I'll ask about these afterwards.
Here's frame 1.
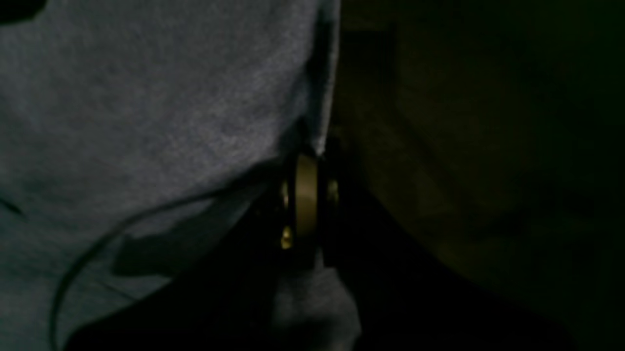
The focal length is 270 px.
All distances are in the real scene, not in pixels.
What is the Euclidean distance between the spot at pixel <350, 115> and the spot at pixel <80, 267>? The distance is about 12.4 centimeters.
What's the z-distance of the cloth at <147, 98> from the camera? I'd estimate 10.6 centimeters.
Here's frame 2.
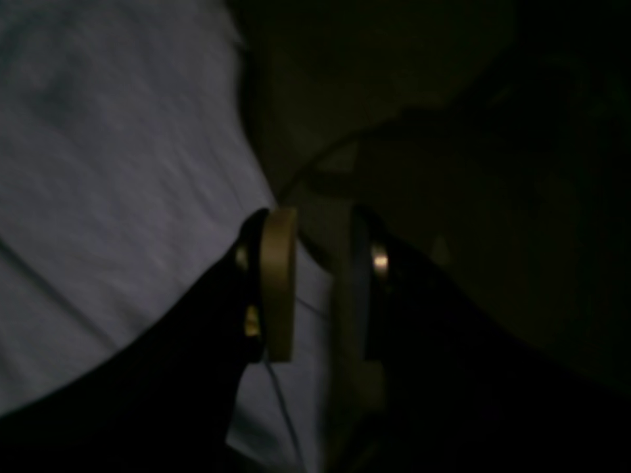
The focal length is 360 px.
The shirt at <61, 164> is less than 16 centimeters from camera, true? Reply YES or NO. NO
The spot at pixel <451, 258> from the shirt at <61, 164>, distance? 22.6 centimeters or so.
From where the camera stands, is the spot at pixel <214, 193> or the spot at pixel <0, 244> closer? The spot at pixel <214, 193> is in front.
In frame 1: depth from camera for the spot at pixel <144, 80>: Roughly 10.5 centimeters from the viewpoint.
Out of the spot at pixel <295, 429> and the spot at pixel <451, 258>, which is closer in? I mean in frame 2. The spot at pixel <451, 258>, by the look of it.
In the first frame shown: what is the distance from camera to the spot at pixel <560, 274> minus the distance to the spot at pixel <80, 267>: The spot at pixel <560, 274> is farther by 3.3 centimeters.
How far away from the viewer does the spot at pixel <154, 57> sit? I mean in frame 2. About 18.5 centimeters.
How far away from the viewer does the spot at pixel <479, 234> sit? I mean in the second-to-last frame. 12.8 centimeters from the camera.
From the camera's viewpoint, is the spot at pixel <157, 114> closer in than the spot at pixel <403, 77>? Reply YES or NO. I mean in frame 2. NO
